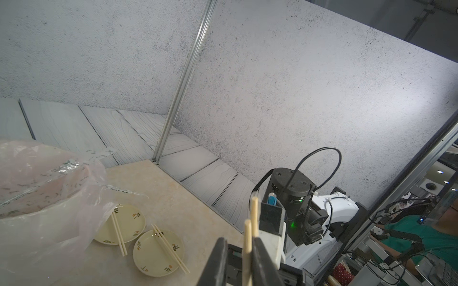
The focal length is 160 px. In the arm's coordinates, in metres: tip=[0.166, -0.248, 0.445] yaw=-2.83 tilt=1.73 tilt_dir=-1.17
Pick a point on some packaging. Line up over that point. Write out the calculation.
Packaging: at (58, 205)
Spot straight below the gripper: (234, 242)
Error right in the image ≈ -0.209 m
Error up in the image ≈ 0.136 m
Image right, in the arm's axes = (cos(yaw), sin(yaw)) = (cos(-2.83), sin(-2.83)) = (-0.952, -0.307)
Image up, in the arm's axes = (-sin(yaw), cos(yaw)) = (0.307, -0.952)
Move = error right * image right + error up * image up = -0.209 * (-0.952, -0.307) + 0.136 * (0.307, -0.952) = (0.241, -0.065) m
Target = tip + move = (0.166, -0.248) + (0.241, -0.065) = (0.407, -0.313) m
Length of the move = sqrt(0.241^2 + (-0.065)^2) = 0.250 m
Lined up to begin with (within 0.02 m)? 0.250 >= 0.02, so no
